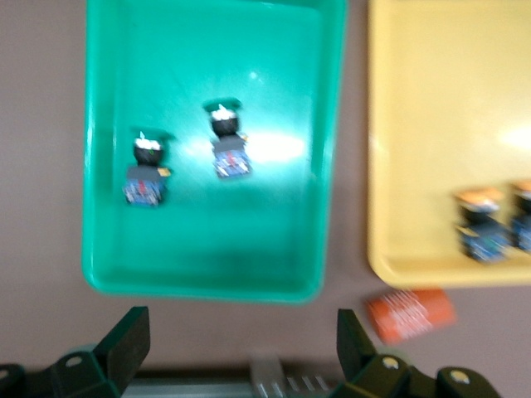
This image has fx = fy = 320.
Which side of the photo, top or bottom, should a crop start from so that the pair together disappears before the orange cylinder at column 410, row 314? Top
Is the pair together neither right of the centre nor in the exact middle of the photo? No
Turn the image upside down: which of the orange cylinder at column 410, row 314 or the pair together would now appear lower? The pair together
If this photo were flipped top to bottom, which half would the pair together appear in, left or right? Right
